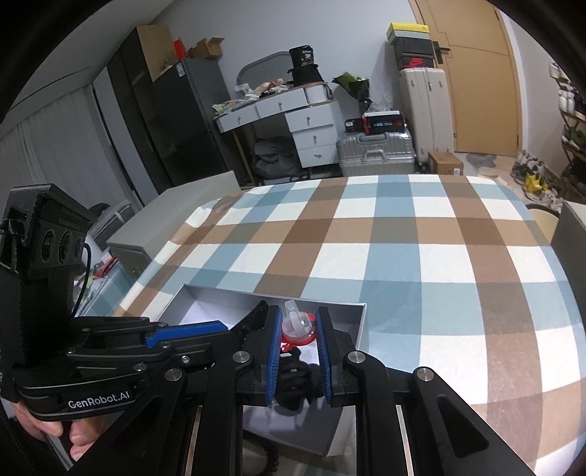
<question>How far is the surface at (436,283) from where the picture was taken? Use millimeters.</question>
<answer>200 mm</answer>
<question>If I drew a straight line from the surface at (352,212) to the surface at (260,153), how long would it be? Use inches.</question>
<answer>68.3 in</answer>
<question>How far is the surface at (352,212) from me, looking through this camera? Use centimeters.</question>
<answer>34.4 cm</answer>
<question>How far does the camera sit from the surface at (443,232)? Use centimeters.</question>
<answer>25.1 cm</answer>
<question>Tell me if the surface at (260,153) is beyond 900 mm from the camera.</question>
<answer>yes</answer>
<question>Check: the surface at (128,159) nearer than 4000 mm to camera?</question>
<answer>yes</answer>
